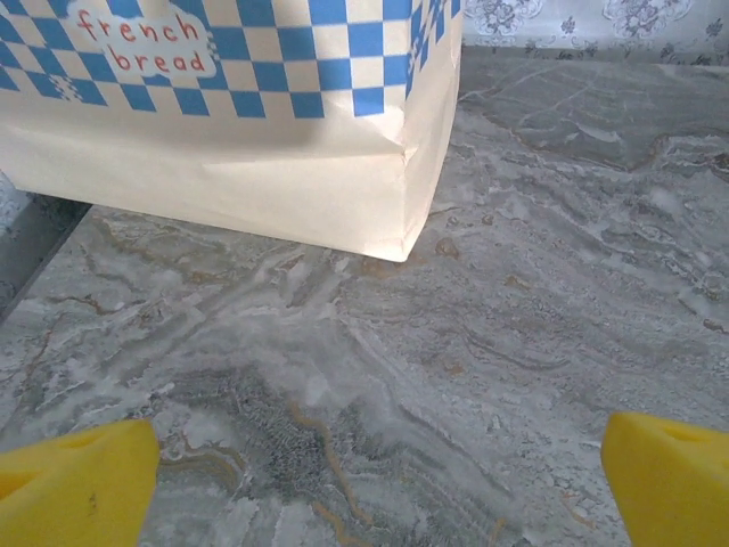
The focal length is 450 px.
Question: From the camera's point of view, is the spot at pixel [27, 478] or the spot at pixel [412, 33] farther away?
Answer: The spot at pixel [412, 33]

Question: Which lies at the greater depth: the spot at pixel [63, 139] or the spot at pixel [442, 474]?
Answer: The spot at pixel [63, 139]

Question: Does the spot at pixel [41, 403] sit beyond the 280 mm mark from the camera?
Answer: No

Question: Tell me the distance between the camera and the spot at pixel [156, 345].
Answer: 230 mm

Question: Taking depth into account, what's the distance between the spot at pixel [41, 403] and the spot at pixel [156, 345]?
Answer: 57 mm

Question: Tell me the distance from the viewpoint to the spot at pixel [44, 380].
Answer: 221 mm

